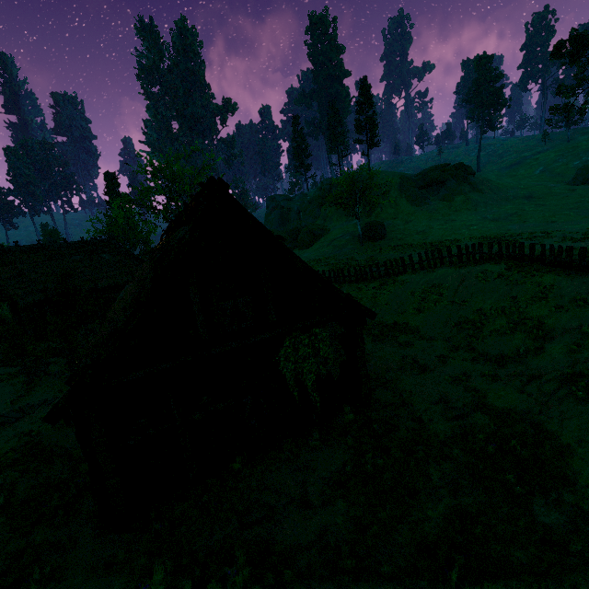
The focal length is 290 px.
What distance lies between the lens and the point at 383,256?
111ft

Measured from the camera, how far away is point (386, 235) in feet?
136

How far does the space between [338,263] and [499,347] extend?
21196mm

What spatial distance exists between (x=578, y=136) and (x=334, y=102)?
192ft

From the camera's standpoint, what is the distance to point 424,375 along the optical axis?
12.1 metres

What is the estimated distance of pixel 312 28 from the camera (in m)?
72.9

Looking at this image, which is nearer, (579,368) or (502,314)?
(579,368)

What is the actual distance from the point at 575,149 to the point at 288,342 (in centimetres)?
8123

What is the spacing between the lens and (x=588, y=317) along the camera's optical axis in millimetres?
10734

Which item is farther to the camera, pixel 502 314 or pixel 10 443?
pixel 502 314

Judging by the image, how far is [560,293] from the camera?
12.4m

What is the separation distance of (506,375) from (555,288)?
502 cm

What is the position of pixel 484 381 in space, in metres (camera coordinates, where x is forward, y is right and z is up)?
(11.01, 7.10, -3.25)

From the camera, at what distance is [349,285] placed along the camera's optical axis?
76.9ft

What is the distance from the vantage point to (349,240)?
1719 inches

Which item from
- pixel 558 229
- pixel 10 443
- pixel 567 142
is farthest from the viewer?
pixel 567 142

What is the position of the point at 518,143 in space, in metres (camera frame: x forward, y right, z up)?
(79.44, 60.45, 40.84)

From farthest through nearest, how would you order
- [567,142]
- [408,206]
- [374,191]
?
[567,142] → [374,191] → [408,206]

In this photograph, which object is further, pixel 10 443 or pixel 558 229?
pixel 558 229

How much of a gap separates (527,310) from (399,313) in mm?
6709

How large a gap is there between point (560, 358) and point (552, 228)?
2900 centimetres

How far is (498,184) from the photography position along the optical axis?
163 ft

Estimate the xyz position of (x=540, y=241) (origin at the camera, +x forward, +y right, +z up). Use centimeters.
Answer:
(2745, 2295, 493)
